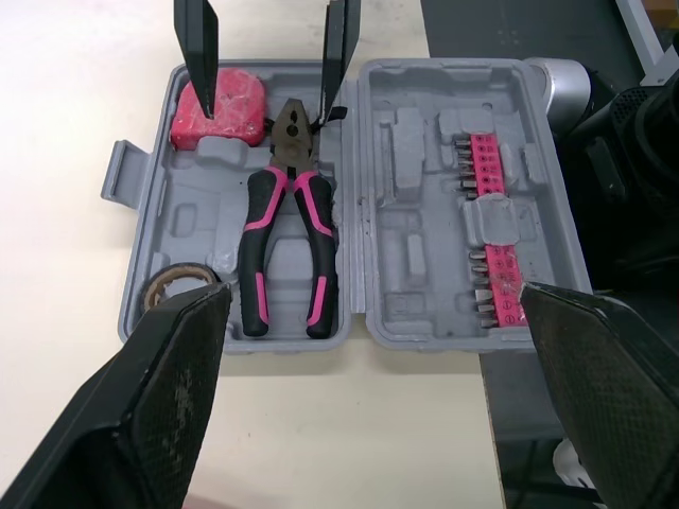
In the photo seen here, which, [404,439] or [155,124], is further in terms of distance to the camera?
[155,124]

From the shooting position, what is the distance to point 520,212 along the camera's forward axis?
25.4 cm

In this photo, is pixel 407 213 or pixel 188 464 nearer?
pixel 188 464

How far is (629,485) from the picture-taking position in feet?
0.211

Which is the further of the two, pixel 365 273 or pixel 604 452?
pixel 365 273

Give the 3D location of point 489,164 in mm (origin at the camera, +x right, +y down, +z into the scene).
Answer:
(89, -56, 255)

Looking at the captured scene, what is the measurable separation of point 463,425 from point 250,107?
0.741 feet

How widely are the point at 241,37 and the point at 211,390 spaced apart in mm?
317

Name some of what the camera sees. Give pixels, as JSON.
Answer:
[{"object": "red tape measure", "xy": [219, 105]}]

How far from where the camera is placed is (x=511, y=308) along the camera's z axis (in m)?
0.220

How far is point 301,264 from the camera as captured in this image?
239 millimetres

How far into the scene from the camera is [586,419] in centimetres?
7.5

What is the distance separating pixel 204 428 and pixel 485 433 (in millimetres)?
174

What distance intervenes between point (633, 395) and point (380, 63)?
0.268 meters

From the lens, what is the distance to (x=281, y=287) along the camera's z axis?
9.21 inches

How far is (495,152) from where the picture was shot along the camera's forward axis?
25.9 centimetres

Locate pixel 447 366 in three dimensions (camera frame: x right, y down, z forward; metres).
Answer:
(0.055, 0.059, 0.223)

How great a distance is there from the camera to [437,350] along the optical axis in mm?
211
